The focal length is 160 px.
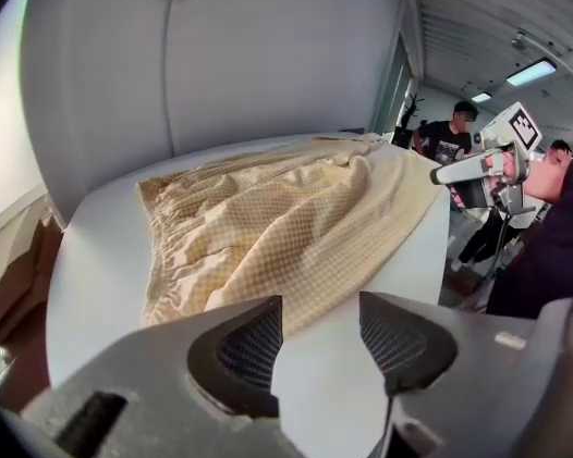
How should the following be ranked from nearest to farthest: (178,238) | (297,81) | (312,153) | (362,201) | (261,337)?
(261,337), (178,238), (362,201), (312,153), (297,81)

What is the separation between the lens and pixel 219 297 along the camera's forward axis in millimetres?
128

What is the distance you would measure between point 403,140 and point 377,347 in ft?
11.851

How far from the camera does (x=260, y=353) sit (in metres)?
0.072

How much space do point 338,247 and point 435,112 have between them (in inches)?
220.80

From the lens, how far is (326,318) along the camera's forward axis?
131 mm

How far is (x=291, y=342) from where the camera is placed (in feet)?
0.388

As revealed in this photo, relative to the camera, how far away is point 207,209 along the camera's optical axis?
218 millimetres

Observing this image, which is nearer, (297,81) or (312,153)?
(312,153)

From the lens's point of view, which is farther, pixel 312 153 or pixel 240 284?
pixel 312 153

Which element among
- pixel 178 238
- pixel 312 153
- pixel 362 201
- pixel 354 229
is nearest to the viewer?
pixel 178 238

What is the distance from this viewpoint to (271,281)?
14.6 centimetres

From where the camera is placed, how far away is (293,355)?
111 millimetres

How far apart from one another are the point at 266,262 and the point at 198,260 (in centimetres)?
7.1

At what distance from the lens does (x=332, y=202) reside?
8.45 inches

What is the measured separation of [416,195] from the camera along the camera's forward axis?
0.947 ft

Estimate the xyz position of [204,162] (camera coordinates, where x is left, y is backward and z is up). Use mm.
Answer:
(205, -374, 158)

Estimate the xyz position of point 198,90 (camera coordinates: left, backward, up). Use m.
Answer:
(0.270, -0.365, 0.386)

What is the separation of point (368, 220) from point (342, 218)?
1.59 inches

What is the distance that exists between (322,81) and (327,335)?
3.372ft

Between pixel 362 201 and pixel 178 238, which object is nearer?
pixel 178 238

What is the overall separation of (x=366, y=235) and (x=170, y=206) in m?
0.271

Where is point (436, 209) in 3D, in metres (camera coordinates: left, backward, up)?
(-0.311, -0.256, 0.037)
